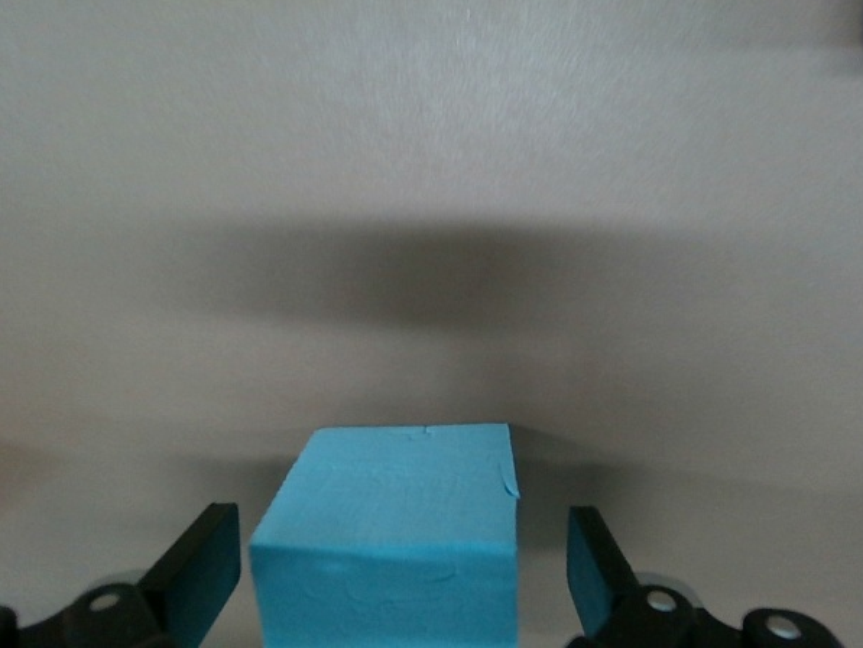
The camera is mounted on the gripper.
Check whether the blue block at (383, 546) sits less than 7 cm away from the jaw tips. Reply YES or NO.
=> YES
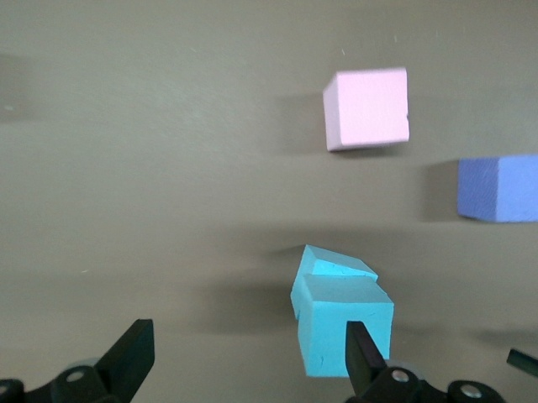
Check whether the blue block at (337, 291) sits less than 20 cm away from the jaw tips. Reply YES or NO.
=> YES
